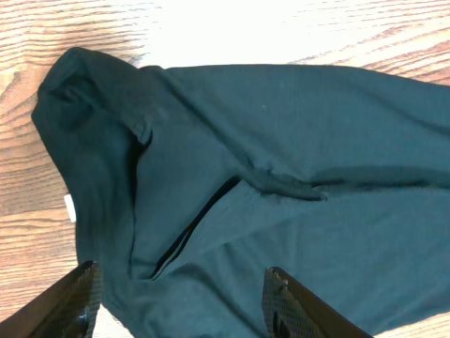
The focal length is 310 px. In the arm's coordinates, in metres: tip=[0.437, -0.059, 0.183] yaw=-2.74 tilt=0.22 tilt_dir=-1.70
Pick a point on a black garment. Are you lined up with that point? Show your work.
Black garment: at (243, 169)
Going straight down, the gripper lands at: (160, 154)
Offset right in the picture ≈ 0.078 m
Offset up in the picture ≈ -0.017 m
Picture right, in the arm's axes = (cos(yaw), sin(yaw)) = (cos(-2.74), sin(-2.74)) = (-0.920, -0.391)
Picture up, in the arm's axes = (-sin(yaw), cos(yaw)) = (0.391, -0.920)
Move = offset right × picture right + offset up × picture up = 0.078 × (-0.920, -0.391) + (-0.017) × (0.391, -0.920) = (-0.078, -0.015) m
Target = tip + move = (0.437, -0.059) + (-0.078, -0.015) = (0.359, -0.074) m
Distance to move = √((-0.078)² + (-0.015)²) = 0.079 m
Lined up (within 0.02 m)? 0.079 ≥ 0.02, so no
